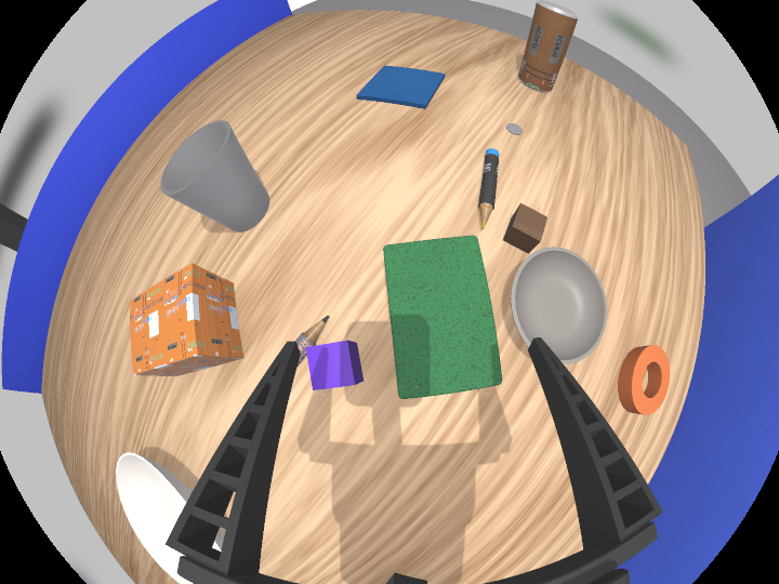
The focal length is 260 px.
With respect to the gripper, is the cup seen at (221, 180) located on the left or on the right?
=> Left.
What's the straight-line gap from fingertip to the box seen at (184, 324), in centimeters? Roughly is fine.
=> 16cm.
With a tolerance of 5cm, is the gripper pointed at the cube seen at (334, 365)? (Y/N)
=> N.
sideways offset the sponge seen at (440, 317) vs gripper
Use centimeters. Roughly is fine.
=> Right by 2cm.
How far forward until the jaws are level with the block seen at (525, 228), in centimeters? Roughly is fine.
=> 11cm.
